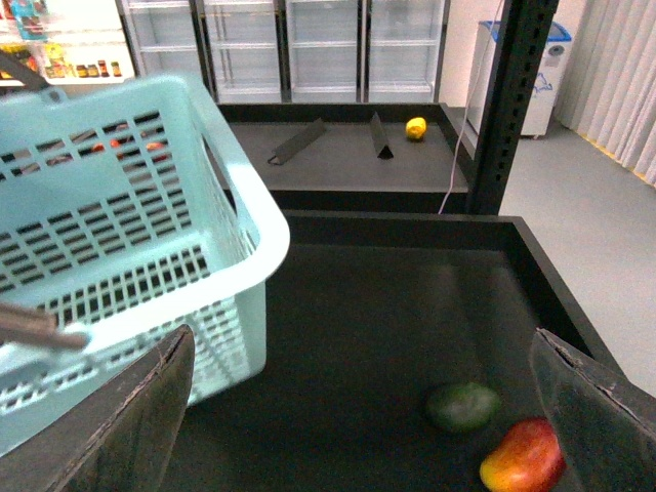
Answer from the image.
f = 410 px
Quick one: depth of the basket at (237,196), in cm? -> roughly 27.5 cm
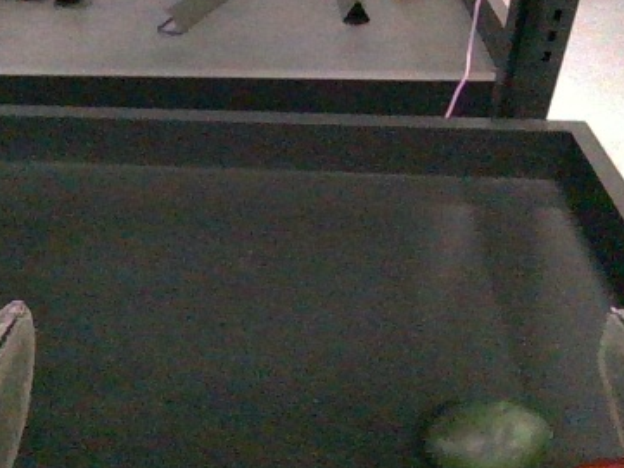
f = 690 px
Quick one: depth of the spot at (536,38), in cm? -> roughly 81.4 cm
